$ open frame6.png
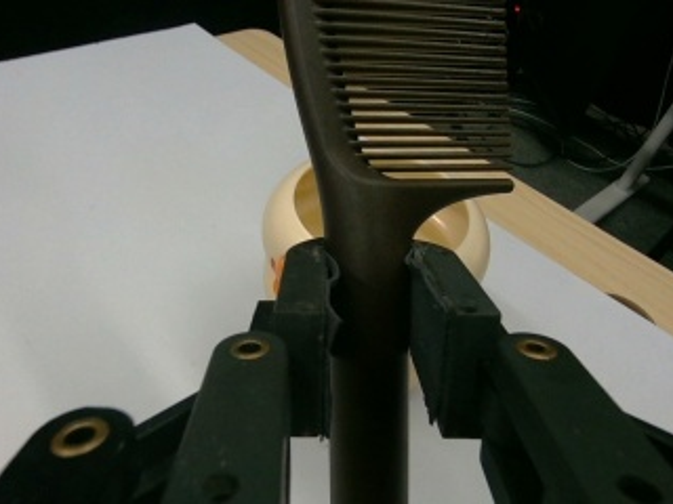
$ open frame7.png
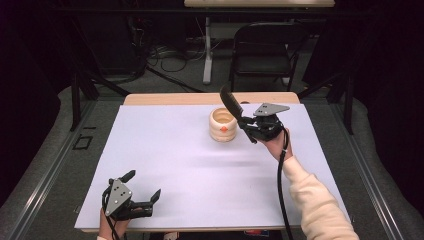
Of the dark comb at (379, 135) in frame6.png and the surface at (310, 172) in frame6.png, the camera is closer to the dark comb at (379, 135) in frame6.png.
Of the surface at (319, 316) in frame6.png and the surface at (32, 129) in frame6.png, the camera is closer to the surface at (319, 316) in frame6.png.
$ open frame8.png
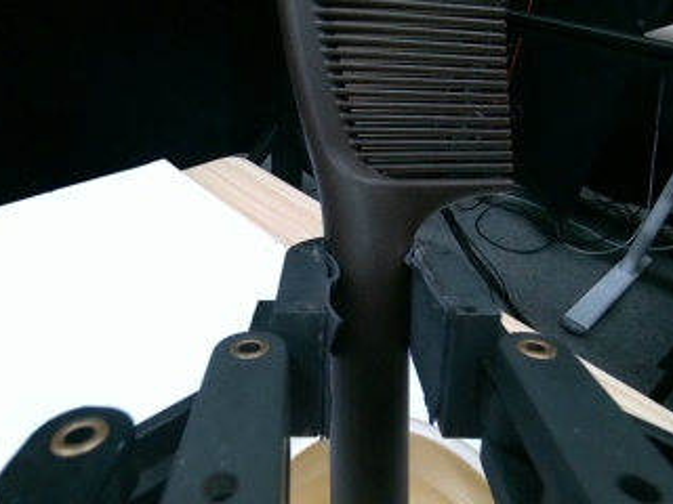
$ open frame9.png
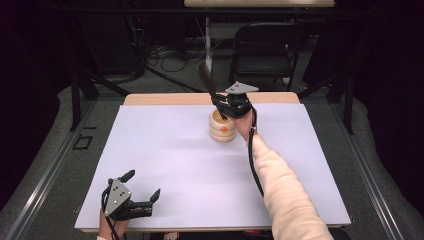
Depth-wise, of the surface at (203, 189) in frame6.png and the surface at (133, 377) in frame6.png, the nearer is the surface at (133, 377) in frame6.png.
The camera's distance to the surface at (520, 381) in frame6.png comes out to 0.063m.
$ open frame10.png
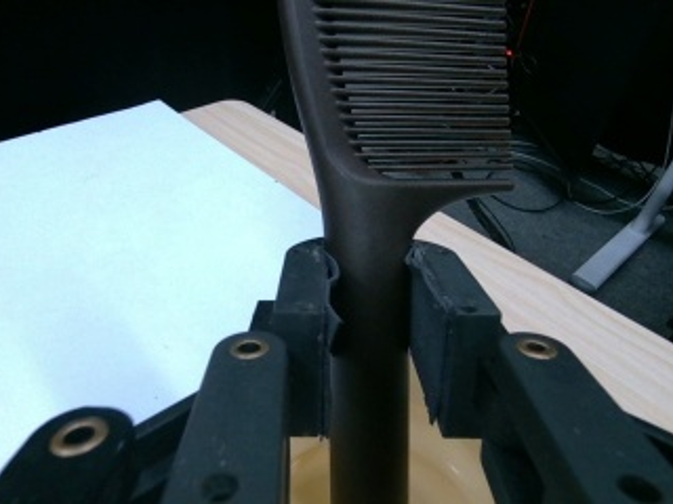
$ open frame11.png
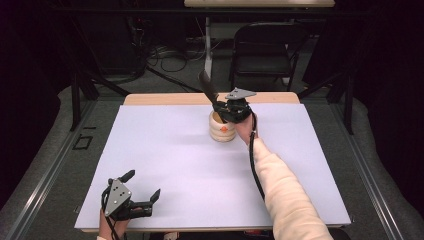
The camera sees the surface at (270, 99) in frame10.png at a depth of 1.401m.
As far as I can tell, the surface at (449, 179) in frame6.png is 0.096m from the camera.
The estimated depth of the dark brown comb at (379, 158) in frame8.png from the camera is 0.095m.
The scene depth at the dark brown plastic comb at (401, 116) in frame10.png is 0.095m.
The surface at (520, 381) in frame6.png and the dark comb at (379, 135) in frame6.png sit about 0.056m from each other.
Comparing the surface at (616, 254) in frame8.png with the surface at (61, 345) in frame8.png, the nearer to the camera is the surface at (61, 345) in frame8.png.
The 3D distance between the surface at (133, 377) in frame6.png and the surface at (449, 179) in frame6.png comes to 0.209m.
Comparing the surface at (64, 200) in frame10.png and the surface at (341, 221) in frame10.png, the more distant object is the surface at (64, 200) in frame10.png.
